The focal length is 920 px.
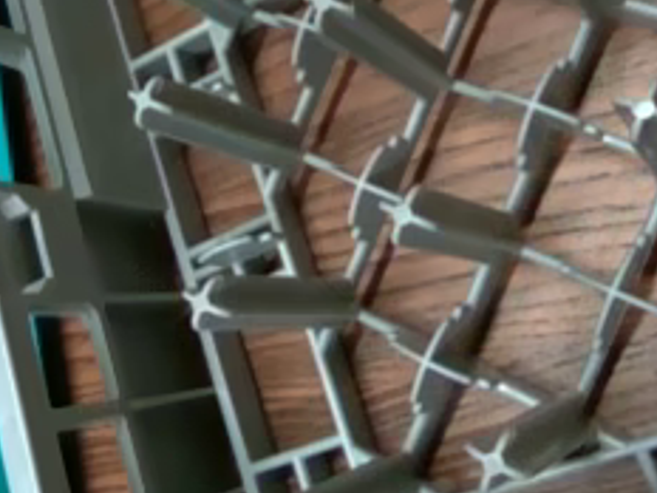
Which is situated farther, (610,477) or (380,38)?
(610,477)

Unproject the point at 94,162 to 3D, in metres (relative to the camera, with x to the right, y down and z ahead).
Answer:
(-0.072, -0.026, 0.280)

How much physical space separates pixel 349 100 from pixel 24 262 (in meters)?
0.116

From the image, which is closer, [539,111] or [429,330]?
[539,111]

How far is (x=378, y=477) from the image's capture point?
245mm

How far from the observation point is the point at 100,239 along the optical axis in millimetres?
278

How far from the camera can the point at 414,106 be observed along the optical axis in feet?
0.953

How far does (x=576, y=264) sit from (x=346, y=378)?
7.8 centimetres

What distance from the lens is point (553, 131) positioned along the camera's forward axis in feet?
0.865

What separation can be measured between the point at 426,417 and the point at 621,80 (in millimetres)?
112

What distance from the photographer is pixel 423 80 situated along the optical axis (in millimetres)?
262

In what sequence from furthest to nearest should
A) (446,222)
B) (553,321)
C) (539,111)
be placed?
(553,321) → (539,111) → (446,222)

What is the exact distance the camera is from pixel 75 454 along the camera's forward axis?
1.111 ft

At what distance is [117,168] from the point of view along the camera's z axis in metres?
0.290

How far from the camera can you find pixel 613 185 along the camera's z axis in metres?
0.264

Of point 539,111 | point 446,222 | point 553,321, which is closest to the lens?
point 446,222

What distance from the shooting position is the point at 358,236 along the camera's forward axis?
0.271 metres

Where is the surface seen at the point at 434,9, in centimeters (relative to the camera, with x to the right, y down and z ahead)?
(3.4, -7.5, 28.9)

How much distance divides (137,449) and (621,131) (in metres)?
0.162

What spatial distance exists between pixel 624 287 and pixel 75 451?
0.678ft

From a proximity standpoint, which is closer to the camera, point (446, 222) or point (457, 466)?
point (446, 222)

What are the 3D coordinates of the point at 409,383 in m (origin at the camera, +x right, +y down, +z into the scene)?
(0.024, 0.041, 0.285)
